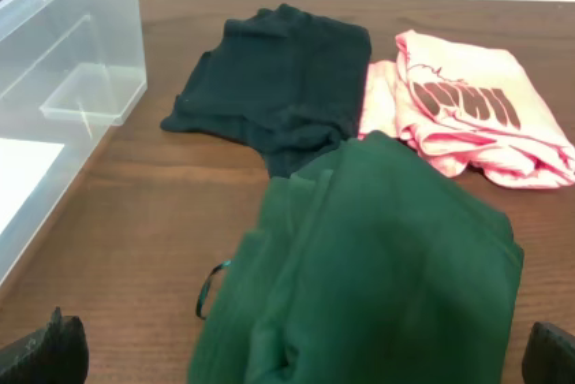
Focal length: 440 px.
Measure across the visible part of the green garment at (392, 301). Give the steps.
Actual size ≈ 13.6 cm
Opposite edges: (229, 274), (510, 322)
Size in the image = √((510 - 229)² + (322 - 274)²) = 285 px
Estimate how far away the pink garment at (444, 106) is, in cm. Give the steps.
Actual size ≈ 15.5 cm
Opposite edges: (367, 90), (561, 130)
Size in the image = √((561 - 367)² + (130 - 90)²) = 198 px
Depth = focal length × actual size / size in the image = 440 × 15.5 / 198 = 34.4 cm
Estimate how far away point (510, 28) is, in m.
0.520
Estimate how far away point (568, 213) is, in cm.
31.1
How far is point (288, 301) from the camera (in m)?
0.174
